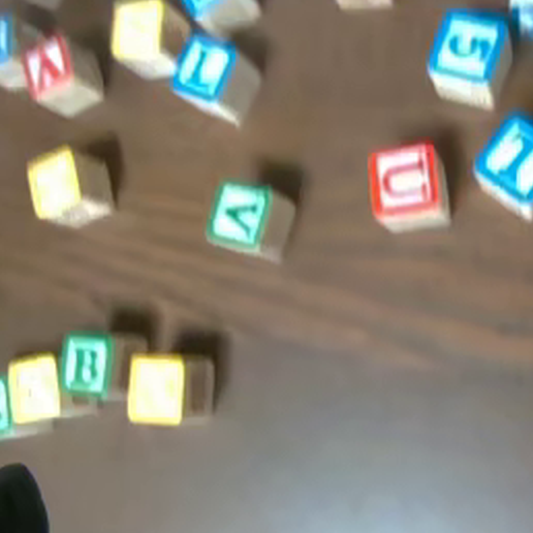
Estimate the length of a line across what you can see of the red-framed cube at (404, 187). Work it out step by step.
Physical size ≈ 3.3 cm
Opposite edges: (371, 192), (445, 182)
Apparent size = √((445 − 371)² + (192 − 182)²) = 75 px
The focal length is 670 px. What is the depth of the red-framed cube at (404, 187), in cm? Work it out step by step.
Distance = focal length × physical size ÷ apparent size = 670 × 3.3 ÷ 75 = 29.5 cm
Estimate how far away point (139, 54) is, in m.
0.36
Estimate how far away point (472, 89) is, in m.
0.31
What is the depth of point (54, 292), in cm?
38.7
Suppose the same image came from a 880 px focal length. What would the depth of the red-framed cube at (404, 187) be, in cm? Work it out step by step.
Distance = focal length × physical size ÷ apparent size = 880 × 3.3 ÷ 75 = 38.7 cm
